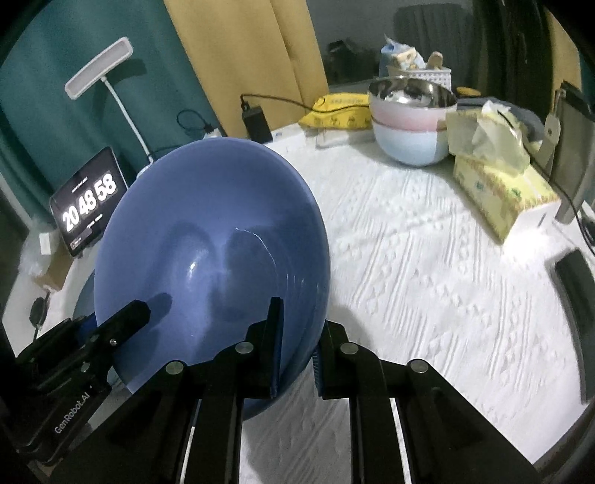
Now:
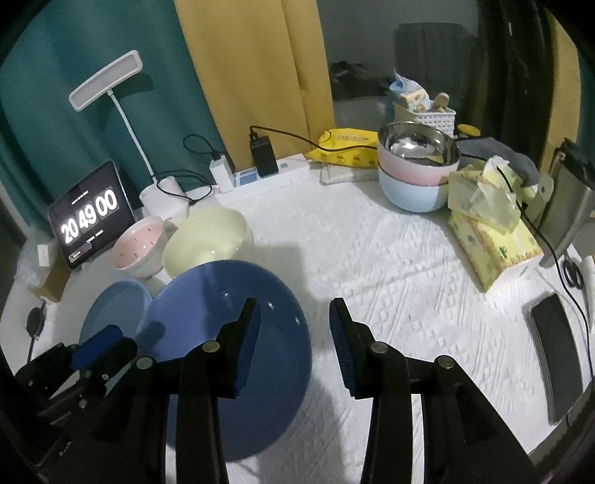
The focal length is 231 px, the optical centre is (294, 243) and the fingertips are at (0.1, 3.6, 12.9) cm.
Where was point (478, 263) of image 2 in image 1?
[490, 212]
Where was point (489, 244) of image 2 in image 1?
[500, 187]
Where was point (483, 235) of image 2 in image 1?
[491, 178]
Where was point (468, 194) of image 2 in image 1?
[468, 134]
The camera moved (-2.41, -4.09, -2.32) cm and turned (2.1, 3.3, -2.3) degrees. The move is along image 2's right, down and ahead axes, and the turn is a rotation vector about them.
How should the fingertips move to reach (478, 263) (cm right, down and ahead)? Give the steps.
Same point in image 1: (490, 212)
Lens distortion: too large to triangulate
Depth by eye: about 20.3 cm
Right of the camera: about 21.4 cm
Down from the camera: about 2.4 cm
From the fingertips = (right, down, depth) - fingertips = (21.4, 2.4, 20.3) - (0.1, 3.6, 12.9) = (21.3, -1.2, 7.4) cm
Would closing now pinch that exact spot? no
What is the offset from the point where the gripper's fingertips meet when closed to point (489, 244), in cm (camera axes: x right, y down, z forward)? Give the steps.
Same point in image 1: (500, 187)
Lens distortion: too large to triangulate
Depth by eye: about 18.1 cm
Right of the camera: about 21.0 cm
Down from the camera: about 0.1 cm
From the fingertips = (right, down, depth) - fingertips = (21.0, 0.1, 18.1) - (0.1, 3.6, 12.9) = (20.9, -3.5, 5.2) cm
Would closing now pinch that exact spot? no
